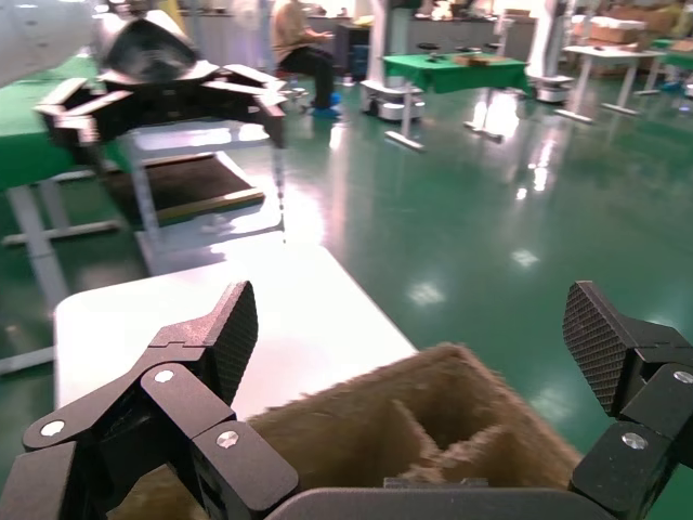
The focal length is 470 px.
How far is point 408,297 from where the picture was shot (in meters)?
2.221

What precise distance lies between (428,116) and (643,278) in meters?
3.084

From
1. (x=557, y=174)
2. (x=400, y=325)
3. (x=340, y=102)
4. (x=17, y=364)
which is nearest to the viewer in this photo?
(x=17, y=364)

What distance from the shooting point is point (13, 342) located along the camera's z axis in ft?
5.890

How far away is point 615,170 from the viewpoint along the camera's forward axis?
376.2 cm

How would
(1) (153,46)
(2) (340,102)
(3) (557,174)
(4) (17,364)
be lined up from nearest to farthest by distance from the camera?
(1) (153,46) < (4) (17,364) < (3) (557,174) < (2) (340,102)

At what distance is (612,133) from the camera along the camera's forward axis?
4642 mm

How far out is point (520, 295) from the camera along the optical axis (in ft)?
7.376

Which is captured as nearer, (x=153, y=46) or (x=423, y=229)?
(x=153, y=46)

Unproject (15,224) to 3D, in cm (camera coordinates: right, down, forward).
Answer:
(-170.6, -18.1, 255.1)

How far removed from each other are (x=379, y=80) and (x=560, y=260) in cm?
290.1

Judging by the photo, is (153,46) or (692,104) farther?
(692,104)

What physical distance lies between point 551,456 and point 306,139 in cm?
401.7

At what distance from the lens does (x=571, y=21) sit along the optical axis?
566.7 centimetres

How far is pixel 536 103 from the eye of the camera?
5625mm

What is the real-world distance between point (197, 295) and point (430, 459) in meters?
0.741

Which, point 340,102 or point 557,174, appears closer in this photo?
point 557,174

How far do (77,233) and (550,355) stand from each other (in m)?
2.302

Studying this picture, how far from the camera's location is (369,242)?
8.718ft

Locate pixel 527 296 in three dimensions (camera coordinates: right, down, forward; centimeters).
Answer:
(88.4, 17.7, 223.7)

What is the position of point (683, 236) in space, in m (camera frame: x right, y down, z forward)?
(2.138, -0.148, 2.829)

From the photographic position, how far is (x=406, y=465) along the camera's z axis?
0.448 m

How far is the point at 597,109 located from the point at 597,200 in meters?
2.879
